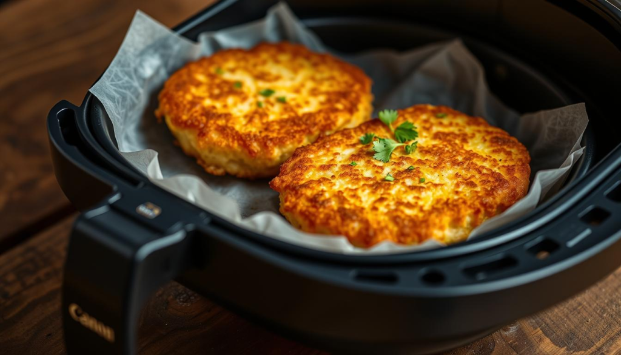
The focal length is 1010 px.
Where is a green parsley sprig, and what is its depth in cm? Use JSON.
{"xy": [389, 148], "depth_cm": 43.9}
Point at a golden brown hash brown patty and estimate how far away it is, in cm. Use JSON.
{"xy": [408, 200], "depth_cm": 41.1}
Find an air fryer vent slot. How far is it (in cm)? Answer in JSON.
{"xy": [490, 267], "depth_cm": 35.6}
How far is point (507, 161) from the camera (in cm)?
44.0
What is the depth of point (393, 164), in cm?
43.5
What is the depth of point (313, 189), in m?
0.422
